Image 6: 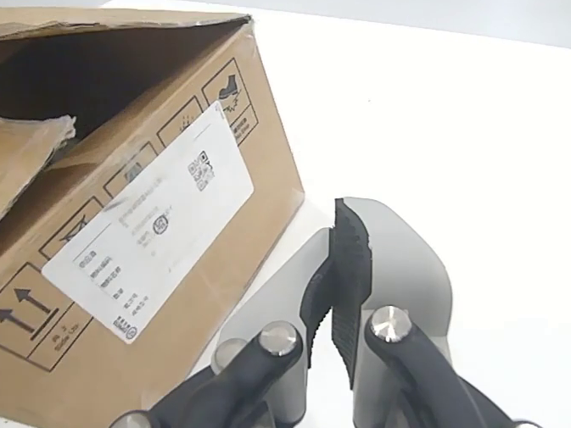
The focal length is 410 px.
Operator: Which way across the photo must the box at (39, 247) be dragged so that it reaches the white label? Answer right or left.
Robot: right
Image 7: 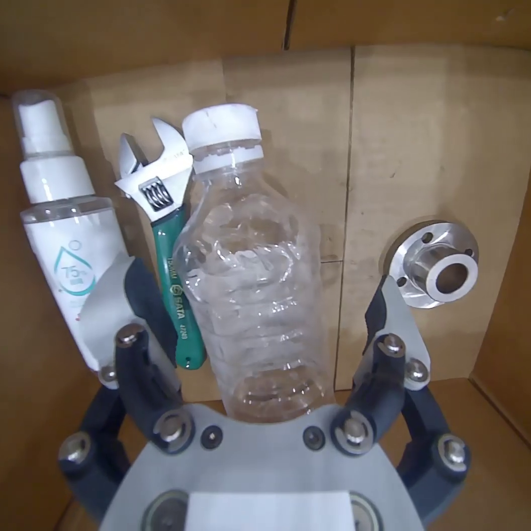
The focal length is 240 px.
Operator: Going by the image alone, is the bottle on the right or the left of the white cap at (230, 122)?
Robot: left
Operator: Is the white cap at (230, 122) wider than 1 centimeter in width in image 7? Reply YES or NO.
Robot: YES
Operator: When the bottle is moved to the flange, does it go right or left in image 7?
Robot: right
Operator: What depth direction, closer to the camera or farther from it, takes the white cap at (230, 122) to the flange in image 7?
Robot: farther
